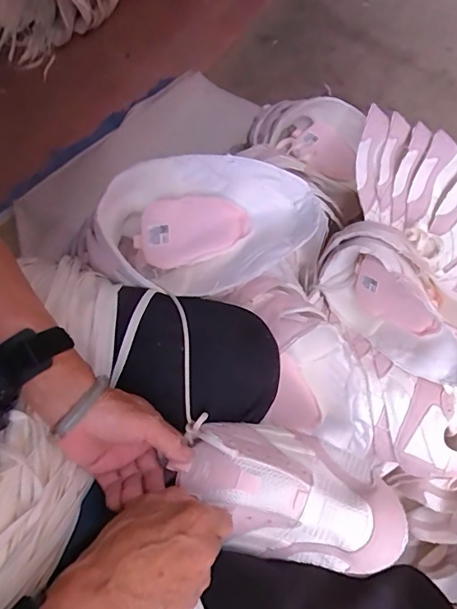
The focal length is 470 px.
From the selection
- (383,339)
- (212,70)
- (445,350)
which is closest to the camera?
(445,350)

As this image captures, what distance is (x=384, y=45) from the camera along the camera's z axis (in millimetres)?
1280

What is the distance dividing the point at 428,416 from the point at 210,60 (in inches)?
47.71

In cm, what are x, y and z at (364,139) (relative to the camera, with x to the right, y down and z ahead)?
(18.1, -22.0, 62.1)

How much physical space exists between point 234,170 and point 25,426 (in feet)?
1.100

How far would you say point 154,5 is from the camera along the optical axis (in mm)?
1472

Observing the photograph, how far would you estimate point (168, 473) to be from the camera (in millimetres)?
422

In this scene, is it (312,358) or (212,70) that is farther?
(212,70)

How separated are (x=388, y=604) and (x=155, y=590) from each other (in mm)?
315

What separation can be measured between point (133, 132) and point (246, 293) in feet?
2.224

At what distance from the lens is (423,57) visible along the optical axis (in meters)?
1.272

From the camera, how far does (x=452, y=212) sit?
24.14 inches

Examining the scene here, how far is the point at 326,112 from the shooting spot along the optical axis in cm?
81.8

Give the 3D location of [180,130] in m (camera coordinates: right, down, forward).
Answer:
(-0.112, -0.406, 1.089)

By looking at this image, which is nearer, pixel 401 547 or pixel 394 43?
pixel 401 547

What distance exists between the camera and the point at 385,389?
592 mm

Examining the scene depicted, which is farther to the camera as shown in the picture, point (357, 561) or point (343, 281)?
point (343, 281)

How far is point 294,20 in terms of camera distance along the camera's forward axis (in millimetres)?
1414

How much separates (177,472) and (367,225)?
0.393 metres

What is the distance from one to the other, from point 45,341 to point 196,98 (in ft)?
3.100

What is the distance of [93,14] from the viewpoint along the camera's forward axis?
1.288 m

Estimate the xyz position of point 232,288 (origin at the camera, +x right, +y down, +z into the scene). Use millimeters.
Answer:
(4, -16, 474)

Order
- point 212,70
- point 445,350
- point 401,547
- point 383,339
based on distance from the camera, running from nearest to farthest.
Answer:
point 401,547 < point 445,350 < point 383,339 < point 212,70
